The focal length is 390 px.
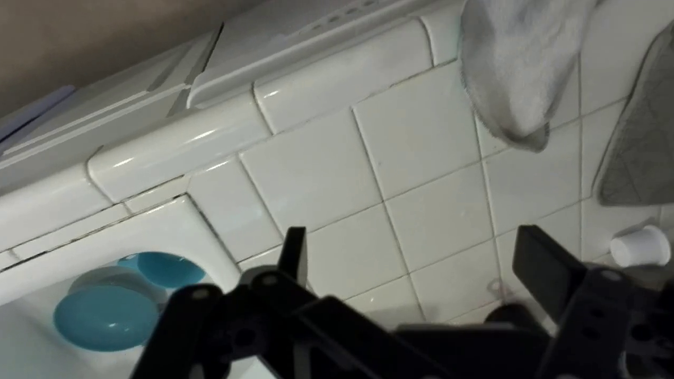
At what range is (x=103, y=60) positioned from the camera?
1145 mm

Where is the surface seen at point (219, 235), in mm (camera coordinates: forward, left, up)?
(396, 119, -47)

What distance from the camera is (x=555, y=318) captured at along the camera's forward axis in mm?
130

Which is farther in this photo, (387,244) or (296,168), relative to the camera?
(387,244)

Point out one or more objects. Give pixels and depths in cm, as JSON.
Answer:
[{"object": "grey mat", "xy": [645, 142], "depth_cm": 41.1}, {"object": "white tiled countertop", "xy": [422, 126], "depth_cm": 37.5}]

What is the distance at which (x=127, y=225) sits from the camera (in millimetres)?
367

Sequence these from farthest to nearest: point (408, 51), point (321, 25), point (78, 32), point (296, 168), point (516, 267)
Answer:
point (78, 32)
point (321, 25)
point (296, 168)
point (408, 51)
point (516, 267)

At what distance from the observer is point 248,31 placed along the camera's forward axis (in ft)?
2.238

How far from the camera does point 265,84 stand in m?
0.342

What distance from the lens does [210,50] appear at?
0.719m

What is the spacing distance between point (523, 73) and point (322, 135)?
196mm

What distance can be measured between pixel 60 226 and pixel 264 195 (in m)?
0.184

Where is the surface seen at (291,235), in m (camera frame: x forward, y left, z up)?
(0.146, 0.017, -0.017)

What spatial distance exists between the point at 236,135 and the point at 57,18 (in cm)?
108.6

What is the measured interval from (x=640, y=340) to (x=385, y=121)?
0.916 ft

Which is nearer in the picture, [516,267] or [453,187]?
[516,267]

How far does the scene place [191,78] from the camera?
0.542m

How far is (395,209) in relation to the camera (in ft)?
1.361
